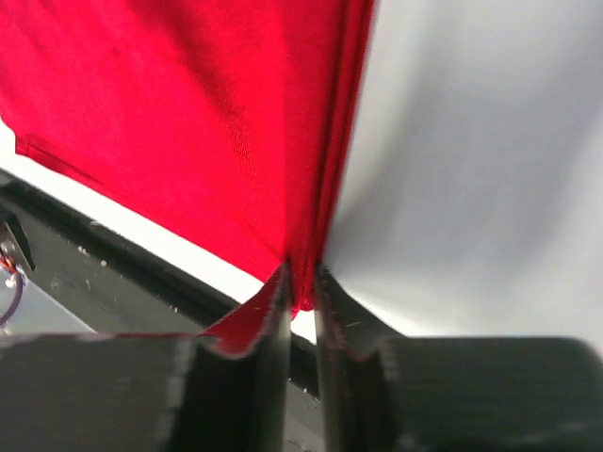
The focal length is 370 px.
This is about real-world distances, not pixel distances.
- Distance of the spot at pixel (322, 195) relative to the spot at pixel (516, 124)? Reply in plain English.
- The distance is about 2.4 in.
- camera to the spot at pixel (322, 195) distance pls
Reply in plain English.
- Looks like 5.1 in.
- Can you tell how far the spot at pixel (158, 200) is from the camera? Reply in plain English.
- The spot at pixel (158, 200) sits about 7.4 in away.
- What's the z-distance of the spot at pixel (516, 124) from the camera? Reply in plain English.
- I'd say 3.4 in.
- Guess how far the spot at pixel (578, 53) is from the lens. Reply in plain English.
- 3.0 in.
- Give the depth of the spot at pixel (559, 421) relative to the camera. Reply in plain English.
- It's about 1.2 in away.
